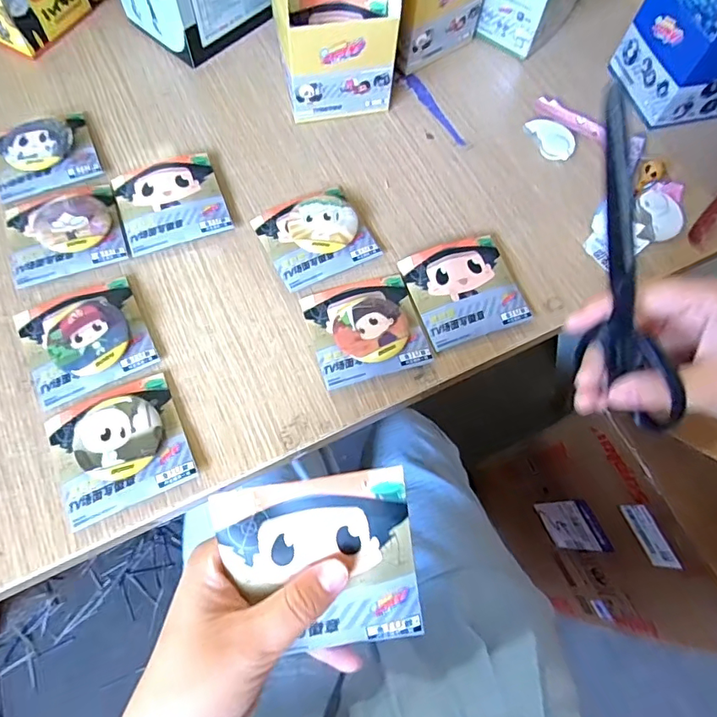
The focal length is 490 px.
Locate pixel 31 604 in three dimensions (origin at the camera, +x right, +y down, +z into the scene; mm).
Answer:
(-607, 458, 916)

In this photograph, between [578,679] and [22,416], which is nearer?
[22,416]

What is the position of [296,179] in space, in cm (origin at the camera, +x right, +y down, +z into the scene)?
(-5.5, -15.9, 43.8)

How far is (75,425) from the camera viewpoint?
0.337m

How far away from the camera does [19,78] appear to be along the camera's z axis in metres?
0.466

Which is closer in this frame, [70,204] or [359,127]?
[70,204]

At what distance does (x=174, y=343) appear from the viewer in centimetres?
37.2

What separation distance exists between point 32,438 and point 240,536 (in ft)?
0.714

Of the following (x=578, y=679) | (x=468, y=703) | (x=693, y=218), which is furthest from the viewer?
(x=578, y=679)

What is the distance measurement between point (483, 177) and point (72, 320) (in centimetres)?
36.1

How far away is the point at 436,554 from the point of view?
49.3 centimetres

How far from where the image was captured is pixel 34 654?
89.3 cm

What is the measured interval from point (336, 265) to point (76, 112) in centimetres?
29.1

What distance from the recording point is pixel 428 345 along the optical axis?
377 millimetres

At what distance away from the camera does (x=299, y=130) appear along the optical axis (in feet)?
1.508

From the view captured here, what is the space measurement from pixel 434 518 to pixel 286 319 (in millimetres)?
275

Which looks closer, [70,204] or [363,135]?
[70,204]

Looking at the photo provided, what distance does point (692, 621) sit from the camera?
0.555m

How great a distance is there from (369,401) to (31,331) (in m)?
0.254

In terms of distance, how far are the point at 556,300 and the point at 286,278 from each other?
218 mm

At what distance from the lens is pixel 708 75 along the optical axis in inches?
17.06

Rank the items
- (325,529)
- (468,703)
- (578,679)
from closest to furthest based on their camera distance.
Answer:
(325,529) < (468,703) < (578,679)

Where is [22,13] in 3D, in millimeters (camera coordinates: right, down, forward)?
(-304, -312, 446)
